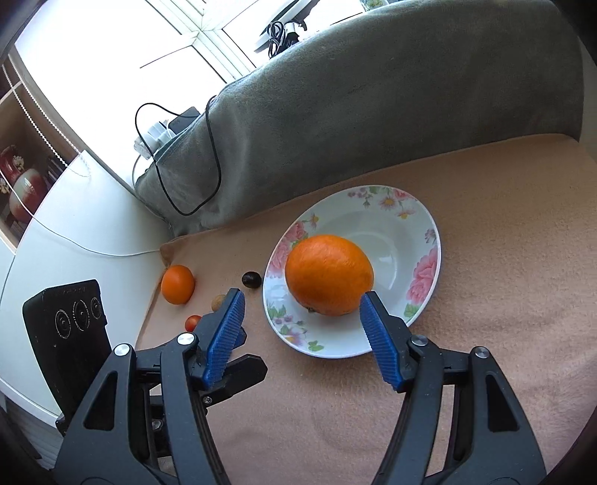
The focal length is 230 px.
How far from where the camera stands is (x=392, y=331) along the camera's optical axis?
8.0 cm

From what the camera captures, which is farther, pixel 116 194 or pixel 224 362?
pixel 116 194

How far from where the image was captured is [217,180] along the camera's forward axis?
0.339m

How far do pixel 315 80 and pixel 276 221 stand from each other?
213 mm

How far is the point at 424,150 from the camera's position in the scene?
8.93 inches

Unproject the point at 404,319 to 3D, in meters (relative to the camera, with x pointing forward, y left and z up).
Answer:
(0.143, -0.074, -0.059)

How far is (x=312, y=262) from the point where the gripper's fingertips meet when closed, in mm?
43

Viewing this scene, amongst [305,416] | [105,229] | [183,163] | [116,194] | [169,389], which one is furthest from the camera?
[116,194]

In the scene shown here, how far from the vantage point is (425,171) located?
0.750 ft

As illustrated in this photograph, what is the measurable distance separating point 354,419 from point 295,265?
5.33 inches

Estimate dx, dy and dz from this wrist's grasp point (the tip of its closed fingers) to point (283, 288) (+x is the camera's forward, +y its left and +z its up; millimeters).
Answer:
(108, 19, -19)

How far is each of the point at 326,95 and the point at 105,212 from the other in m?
0.532

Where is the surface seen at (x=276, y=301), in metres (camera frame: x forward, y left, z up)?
(0.226, 0.024, -0.066)

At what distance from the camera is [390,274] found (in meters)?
0.192

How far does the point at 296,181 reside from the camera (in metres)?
0.299

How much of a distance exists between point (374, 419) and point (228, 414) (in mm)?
161

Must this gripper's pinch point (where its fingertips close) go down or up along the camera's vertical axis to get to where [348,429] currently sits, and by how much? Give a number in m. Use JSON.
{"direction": "down", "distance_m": 0.114}

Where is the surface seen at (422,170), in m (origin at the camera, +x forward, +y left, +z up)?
(0.231, -0.141, 0.075)

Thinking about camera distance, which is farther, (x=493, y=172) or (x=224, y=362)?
(x=493, y=172)

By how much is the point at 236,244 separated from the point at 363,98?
298 millimetres

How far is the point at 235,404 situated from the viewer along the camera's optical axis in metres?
0.195

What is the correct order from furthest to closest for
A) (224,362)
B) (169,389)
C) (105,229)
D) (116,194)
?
1. (116,194)
2. (105,229)
3. (224,362)
4. (169,389)

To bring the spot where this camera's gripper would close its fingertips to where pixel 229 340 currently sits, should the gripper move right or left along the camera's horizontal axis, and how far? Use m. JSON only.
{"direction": "left", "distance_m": 0.032}

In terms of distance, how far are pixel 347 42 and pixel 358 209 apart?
0.175 m

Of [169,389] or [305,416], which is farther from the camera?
[305,416]

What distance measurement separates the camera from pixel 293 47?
6.90 inches

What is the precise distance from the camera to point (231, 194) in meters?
0.340
